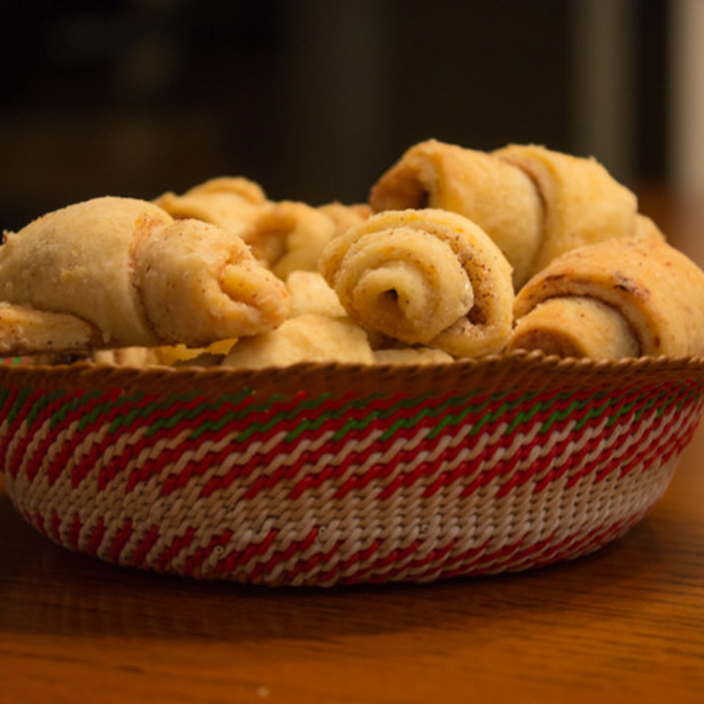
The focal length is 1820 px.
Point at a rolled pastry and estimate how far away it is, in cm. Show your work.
Position in the image: (514, 198)
Endpoints: (385, 175), (634, 219)
Size in pixels = √((634 - 385)² + (219 - 175)²) = 253 px
Physical size ≈ 6.0 cm
Depth = focal length · physical size / size in pixels = 1820 · 6.0 / 253 = 43.2 cm
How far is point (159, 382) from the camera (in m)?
0.335
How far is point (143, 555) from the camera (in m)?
0.359
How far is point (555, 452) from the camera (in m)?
0.353
